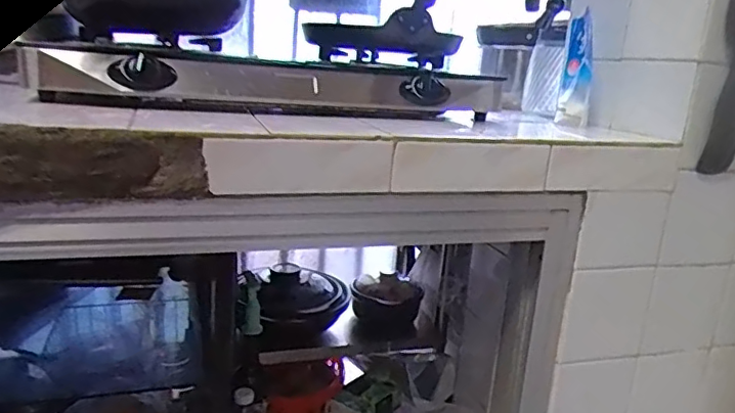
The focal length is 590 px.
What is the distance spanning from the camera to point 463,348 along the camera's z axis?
1195mm

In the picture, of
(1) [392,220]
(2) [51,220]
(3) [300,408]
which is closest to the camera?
(2) [51,220]

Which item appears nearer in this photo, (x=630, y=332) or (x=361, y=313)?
(x=630, y=332)

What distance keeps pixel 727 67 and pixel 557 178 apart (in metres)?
0.29

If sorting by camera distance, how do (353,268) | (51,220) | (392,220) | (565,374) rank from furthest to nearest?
(353,268), (565,374), (392,220), (51,220)

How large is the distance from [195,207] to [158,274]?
526mm

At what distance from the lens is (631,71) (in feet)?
3.06

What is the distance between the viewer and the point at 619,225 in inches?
33.41

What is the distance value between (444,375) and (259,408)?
0.39 m

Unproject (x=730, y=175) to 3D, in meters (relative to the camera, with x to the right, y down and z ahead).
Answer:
(0.543, -0.047, 0.877)

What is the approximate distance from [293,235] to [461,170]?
0.743 ft

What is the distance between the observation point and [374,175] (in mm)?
720

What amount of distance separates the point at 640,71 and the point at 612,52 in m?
0.05

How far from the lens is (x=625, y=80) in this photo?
0.94m

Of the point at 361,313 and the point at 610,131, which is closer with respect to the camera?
the point at 610,131

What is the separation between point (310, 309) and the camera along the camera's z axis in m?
1.15

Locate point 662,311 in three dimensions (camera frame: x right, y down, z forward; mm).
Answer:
(460, 164, 914)

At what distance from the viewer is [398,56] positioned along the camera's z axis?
1.06 m

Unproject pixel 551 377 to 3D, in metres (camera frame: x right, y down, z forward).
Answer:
(0.276, 0.257, 0.882)

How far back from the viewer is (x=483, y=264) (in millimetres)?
1118

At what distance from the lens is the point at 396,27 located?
93.8 cm

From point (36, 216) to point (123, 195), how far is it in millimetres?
89
